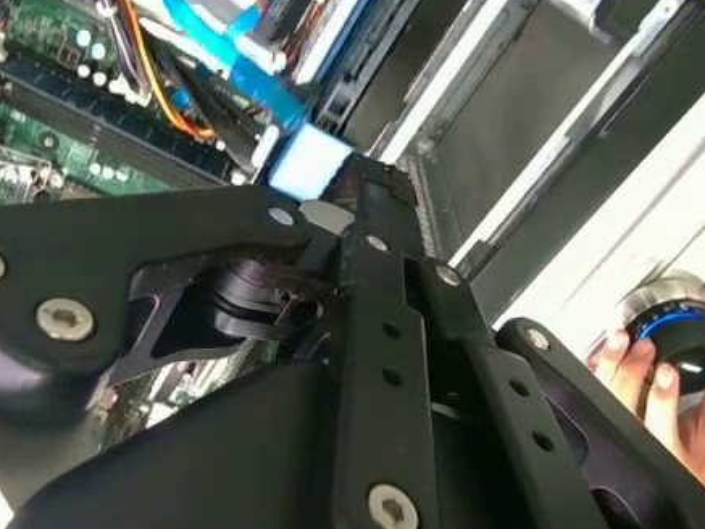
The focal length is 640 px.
Between the blue-ringed knob at x=673, y=321 and the pale plug at x=307, y=158, the distance is 0.317 m.
The distance from the camera to the surface at x=118, y=294 is 0.076 m.
For the blue-ringed knob at x=673, y=321 versus the pale plug at x=307, y=158, the deeper object is the blue-ringed knob.
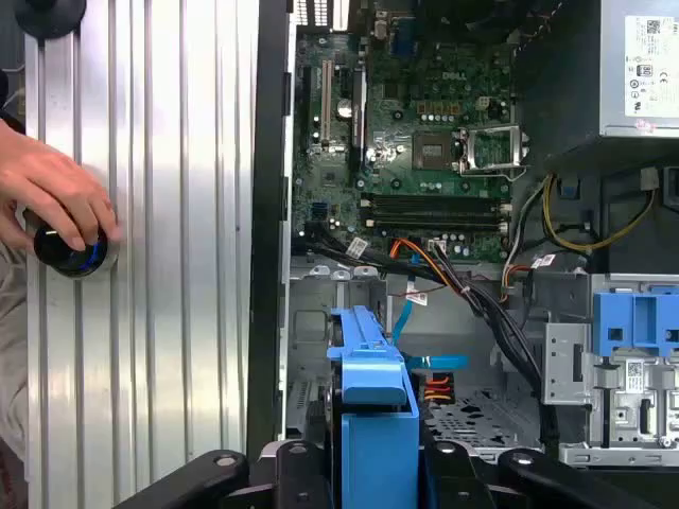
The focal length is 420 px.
Between the black knob at x=69, y=253 and the surface at x=460, y=25, the distance is 0.452 m.
The distance from the camera to the black knob at x=69, y=253 is 0.418 m.
For the surface at x=620, y=235 versus the surface at x=657, y=148, the deeper object is the surface at x=620, y=235.
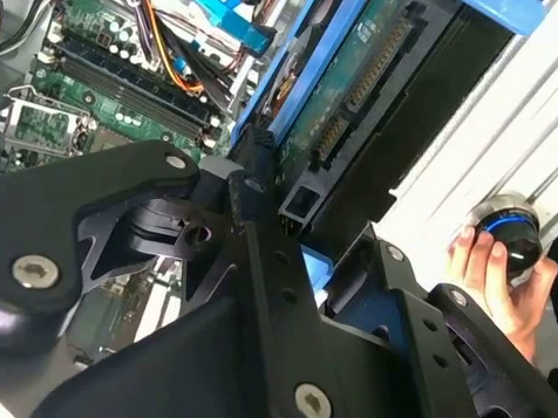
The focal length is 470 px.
Between the blue-lit knob at x=508, y=233 and the disk at x=362, y=81, the distance is 0.395 m.
The distance from the camera to the blue-lit knob at x=508, y=233 is 0.452 m.
For the surface at x=407, y=264 versus the surface at x=230, y=52, the deeper object is the surface at x=230, y=52.
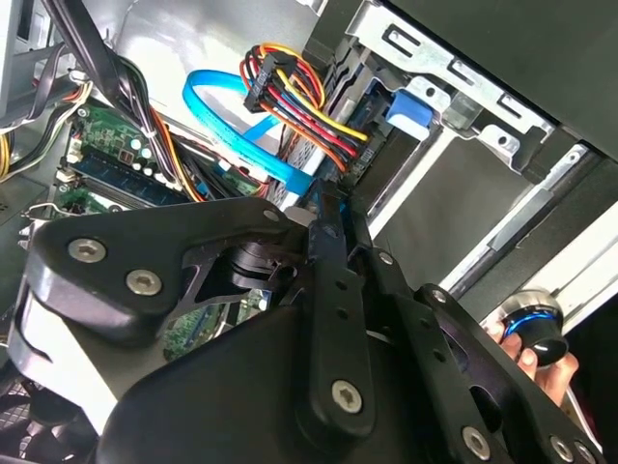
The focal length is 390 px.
Between the surface at x=482, y=118 and the surface at x=461, y=327, the distance is 0.083 m.
The distance from the camera to the surface at x=241, y=350 is 0.070 m.
For the surface at x=492, y=382 versus the surface at x=533, y=312, the deeper object is the surface at x=533, y=312.
